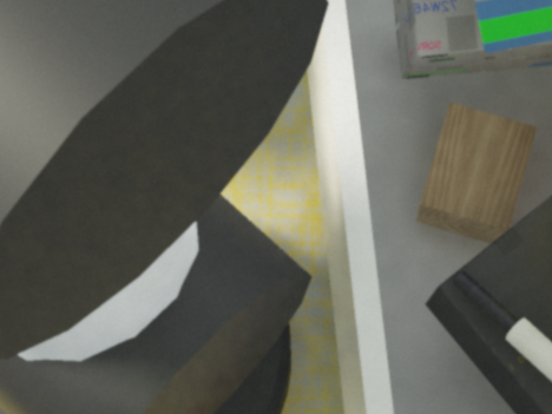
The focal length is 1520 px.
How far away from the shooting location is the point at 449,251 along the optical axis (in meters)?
0.68

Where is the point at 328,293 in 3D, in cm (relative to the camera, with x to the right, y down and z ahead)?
(2.3, 3.8, 67.6)

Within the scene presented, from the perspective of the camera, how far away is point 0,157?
10.54 inches

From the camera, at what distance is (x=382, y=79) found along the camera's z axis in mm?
703

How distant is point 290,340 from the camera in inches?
26.08

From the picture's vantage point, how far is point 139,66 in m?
0.27

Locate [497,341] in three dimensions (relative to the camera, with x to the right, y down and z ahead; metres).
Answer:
(0.082, 0.050, 0.562)

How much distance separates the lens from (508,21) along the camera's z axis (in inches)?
22.10

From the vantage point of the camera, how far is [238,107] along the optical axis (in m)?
0.33

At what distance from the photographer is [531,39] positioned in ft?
1.87

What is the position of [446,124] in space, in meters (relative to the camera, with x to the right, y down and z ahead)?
(0.075, -0.037, 0.668)

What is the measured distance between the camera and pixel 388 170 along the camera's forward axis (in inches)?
27.16
